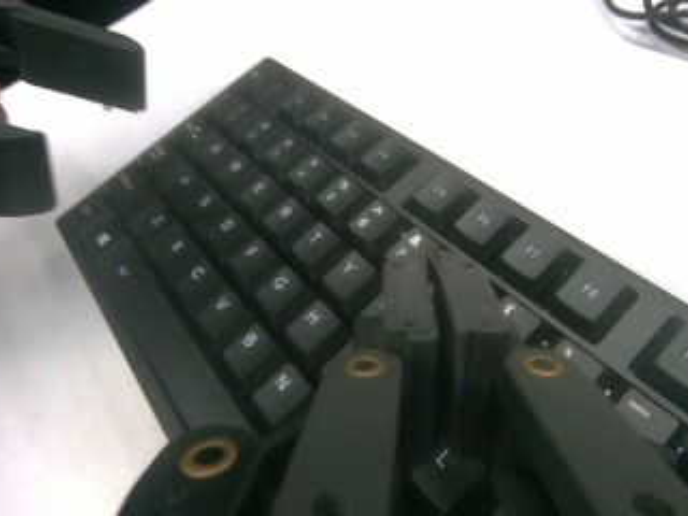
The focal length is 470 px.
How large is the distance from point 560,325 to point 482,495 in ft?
0.16

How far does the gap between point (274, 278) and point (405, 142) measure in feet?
0.23

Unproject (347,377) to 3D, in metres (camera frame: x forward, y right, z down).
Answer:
(0.067, 0.001, 0.017)

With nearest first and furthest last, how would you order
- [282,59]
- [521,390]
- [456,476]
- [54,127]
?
1. [521,390]
2. [456,476]
3. [282,59]
4. [54,127]

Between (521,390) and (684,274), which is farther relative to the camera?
(684,274)

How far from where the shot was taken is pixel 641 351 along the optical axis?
0.11 metres

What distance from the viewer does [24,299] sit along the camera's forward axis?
0.22m

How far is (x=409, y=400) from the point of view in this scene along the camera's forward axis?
0.08 m

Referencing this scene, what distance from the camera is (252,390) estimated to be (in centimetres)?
14.0

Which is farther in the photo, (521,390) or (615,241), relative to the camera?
(615,241)

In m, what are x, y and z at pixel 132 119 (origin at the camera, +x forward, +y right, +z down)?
(0.280, -0.121, -0.080)

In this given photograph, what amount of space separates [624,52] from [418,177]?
119mm

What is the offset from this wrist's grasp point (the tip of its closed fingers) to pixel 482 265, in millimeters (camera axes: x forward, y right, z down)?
(28, 23, -4)

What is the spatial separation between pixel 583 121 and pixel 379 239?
0.10 m

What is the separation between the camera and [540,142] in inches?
7.14

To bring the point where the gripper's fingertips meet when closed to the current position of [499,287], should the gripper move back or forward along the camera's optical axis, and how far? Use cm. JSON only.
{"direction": "forward", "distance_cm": 2.1}

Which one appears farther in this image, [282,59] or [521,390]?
[282,59]

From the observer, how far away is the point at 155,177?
0.690 ft

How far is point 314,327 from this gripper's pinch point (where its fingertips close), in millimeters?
44

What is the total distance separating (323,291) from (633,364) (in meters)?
0.09

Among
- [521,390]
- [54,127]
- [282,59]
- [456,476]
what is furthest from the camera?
[54,127]

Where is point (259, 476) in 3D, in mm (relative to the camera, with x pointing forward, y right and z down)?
(56, -10, 26)

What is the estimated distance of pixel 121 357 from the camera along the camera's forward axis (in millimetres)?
186

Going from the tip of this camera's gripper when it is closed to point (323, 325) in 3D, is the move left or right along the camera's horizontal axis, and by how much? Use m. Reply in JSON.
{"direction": "left", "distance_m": 0.025}

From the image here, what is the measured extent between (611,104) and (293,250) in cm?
14.1

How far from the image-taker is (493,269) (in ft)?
0.45

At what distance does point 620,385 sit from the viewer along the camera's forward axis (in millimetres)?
107
